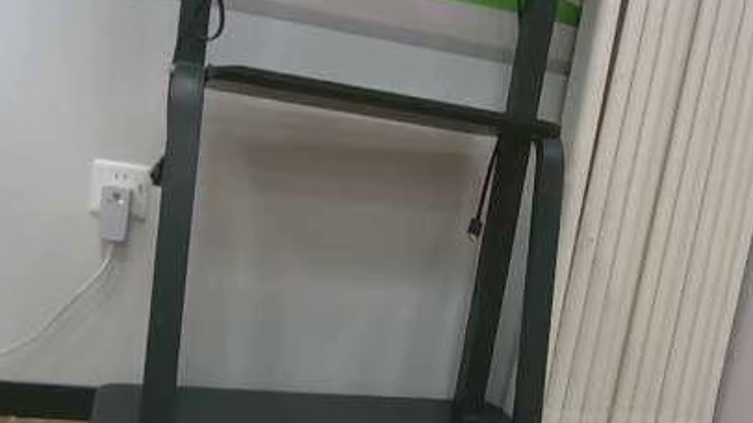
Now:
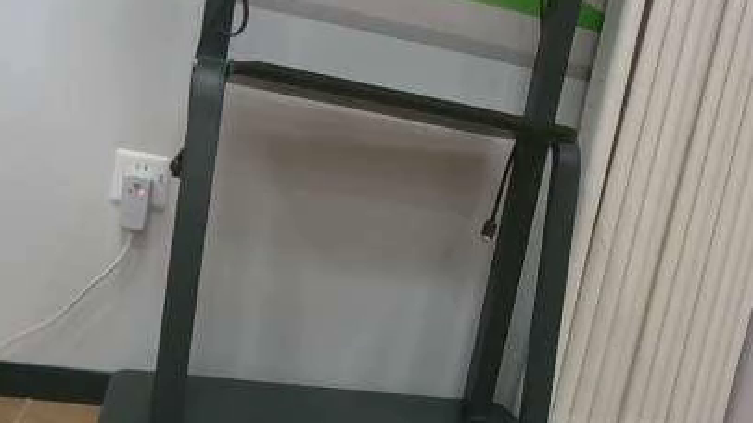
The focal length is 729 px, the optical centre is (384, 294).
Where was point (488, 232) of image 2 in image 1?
[474, 231]
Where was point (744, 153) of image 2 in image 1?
[725, 143]
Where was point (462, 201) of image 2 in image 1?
[446, 200]
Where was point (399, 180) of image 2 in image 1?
[383, 182]
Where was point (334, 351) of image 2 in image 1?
[323, 356]
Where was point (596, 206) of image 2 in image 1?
[580, 201]
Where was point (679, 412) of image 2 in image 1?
[670, 404]
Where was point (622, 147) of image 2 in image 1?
[604, 141]
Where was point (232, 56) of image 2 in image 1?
[210, 61]
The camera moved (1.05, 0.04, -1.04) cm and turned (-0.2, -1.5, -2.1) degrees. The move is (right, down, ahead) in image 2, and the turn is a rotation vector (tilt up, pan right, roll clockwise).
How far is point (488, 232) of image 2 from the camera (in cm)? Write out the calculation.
In image 1: (474, 231)
Lens distortion: small
Corrected for the turn = (474, 231) rotated by (0.2, 1.5, 2.1) degrees = (496, 232)
Parallax in x = 496 - 488 = 8 px, too small to triangulate
Depth ≈ 116.3 cm
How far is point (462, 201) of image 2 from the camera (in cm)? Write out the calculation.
In image 1: (446, 200)
Lens distortion: small
Corrected for the turn = (446, 200) rotated by (0.2, 1.5, 2.1) degrees = (469, 200)
Parallax in x = 469 - 462 = 7 px, too small to triangulate
Depth ≈ 129.0 cm
